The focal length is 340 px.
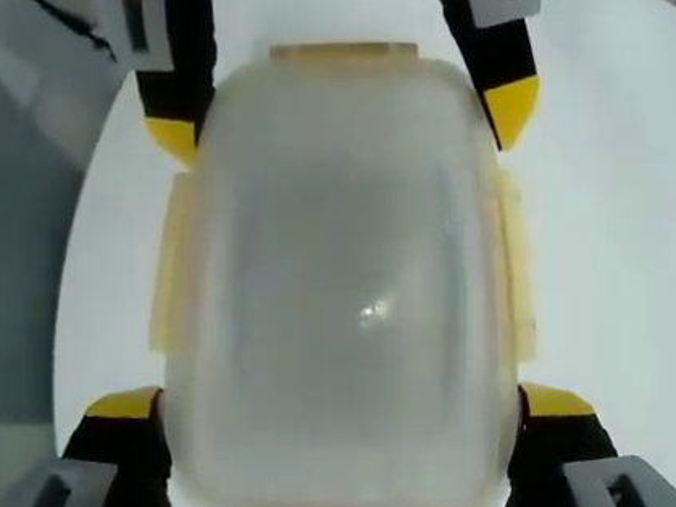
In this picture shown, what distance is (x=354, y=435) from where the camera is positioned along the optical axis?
0.110 m

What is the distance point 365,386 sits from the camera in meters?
0.118

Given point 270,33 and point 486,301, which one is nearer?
point 486,301

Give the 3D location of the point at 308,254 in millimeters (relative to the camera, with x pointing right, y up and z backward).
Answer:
(-11, 0, -133)

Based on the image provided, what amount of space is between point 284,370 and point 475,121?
0.411 ft

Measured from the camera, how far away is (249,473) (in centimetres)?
10.2

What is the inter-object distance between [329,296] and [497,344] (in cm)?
6.5

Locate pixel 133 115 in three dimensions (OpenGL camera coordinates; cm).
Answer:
(-15.8, 10.3, -21.2)

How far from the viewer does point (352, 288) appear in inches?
5.09

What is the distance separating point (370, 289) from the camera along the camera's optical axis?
12.9 centimetres

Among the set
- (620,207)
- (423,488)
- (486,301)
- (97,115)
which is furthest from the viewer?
(97,115)

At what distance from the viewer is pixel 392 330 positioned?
12.4cm

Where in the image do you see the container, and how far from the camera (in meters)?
(341, 299), 0.129 meters

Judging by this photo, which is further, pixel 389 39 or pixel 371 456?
pixel 389 39

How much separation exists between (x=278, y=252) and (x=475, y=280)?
0.077 meters

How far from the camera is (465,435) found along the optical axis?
0.102m

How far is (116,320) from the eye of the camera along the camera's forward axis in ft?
0.564

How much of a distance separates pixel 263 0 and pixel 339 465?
1.093 feet
